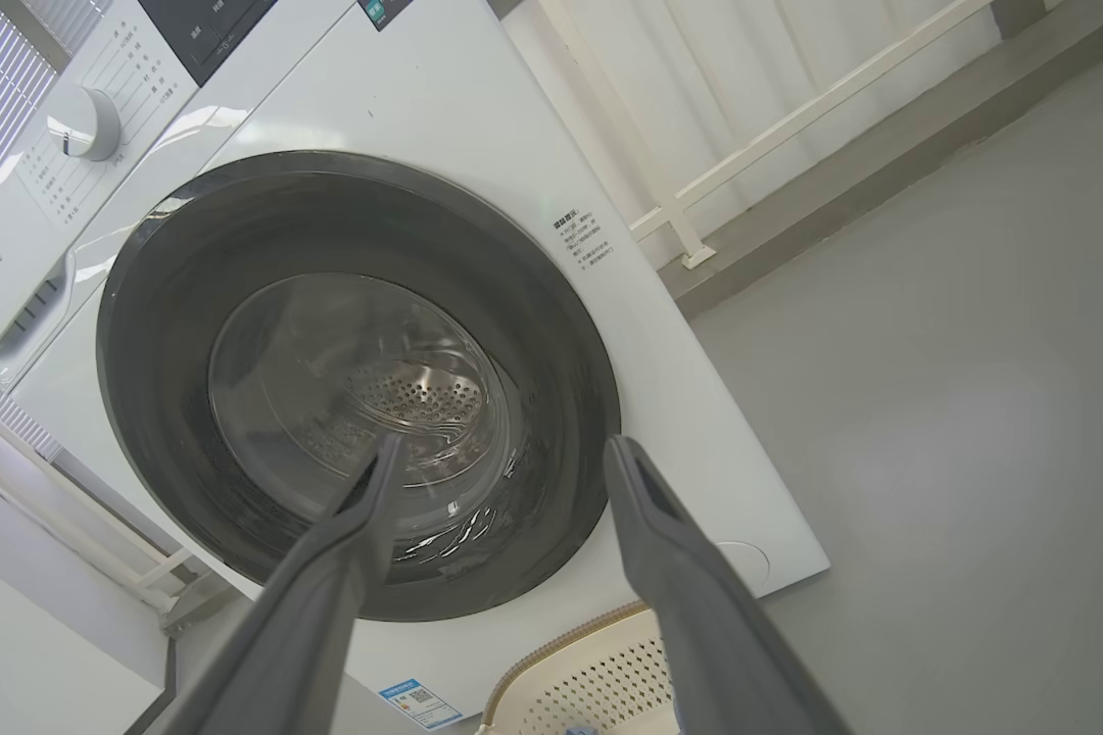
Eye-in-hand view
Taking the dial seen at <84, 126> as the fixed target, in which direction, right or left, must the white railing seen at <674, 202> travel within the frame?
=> left
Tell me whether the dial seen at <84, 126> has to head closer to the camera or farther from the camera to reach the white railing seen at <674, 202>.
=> farther
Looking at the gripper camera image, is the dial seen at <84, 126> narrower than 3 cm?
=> no
